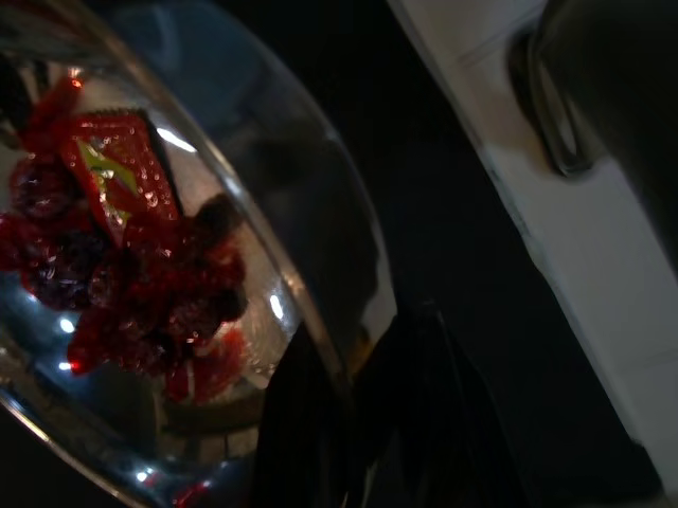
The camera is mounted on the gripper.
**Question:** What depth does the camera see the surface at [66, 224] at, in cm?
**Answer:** approx. 16.2 cm

